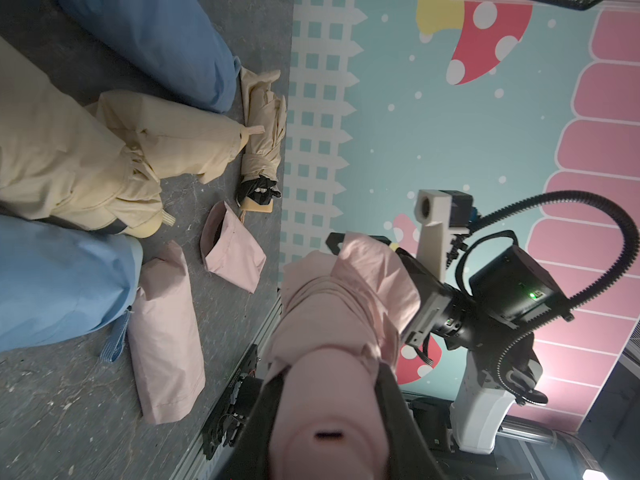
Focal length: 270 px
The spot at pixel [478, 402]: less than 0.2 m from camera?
No
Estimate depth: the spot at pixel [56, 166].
13 cm
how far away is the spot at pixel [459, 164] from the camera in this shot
63 cm
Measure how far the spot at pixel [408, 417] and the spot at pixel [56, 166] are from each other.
17 cm
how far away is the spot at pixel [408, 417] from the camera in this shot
7 cm
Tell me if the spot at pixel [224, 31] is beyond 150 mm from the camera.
Yes
